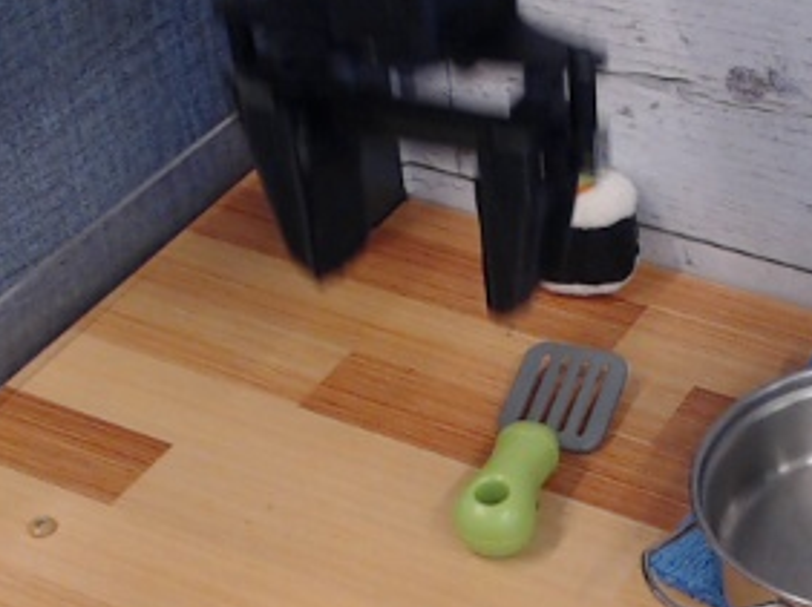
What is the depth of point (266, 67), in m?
0.430
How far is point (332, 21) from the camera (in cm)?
40.7
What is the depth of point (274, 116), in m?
0.426
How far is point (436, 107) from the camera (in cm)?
42.4
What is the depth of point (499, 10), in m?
0.425
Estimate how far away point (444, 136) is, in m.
0.422
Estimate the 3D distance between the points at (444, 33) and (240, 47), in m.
0.060
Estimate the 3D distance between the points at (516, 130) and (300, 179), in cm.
6.4
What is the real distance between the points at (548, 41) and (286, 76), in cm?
6.9
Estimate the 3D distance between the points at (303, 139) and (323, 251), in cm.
3.2
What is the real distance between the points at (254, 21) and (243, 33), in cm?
1.0
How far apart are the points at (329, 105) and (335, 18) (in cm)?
2.8
